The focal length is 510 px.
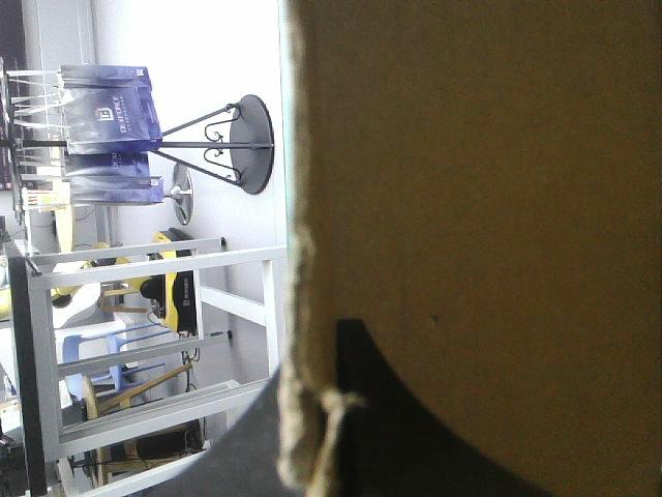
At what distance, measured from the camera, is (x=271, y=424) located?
0.08m

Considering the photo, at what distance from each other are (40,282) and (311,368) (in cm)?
217.9

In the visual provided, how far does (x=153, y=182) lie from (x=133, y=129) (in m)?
0.34

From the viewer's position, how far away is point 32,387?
186.8cm

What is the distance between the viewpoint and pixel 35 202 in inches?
138.77

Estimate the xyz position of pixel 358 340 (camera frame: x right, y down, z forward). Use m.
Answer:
(0.006, 0.024, 0.104)

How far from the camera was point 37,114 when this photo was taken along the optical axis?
3181 millimetres

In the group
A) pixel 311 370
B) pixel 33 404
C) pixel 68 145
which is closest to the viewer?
pixel 311 370

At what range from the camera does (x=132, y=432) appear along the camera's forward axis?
2.27m

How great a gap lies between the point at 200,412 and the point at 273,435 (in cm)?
258.1

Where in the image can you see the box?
(486, 186)

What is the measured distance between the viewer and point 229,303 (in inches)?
128.65

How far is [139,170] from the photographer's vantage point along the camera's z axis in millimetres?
3252

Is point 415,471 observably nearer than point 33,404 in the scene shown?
Yes

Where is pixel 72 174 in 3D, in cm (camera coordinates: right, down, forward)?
(-153.0, -29.3, 311.0)

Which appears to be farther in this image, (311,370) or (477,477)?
(311,370)

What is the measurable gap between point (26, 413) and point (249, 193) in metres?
1.86

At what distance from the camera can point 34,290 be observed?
1.95 m
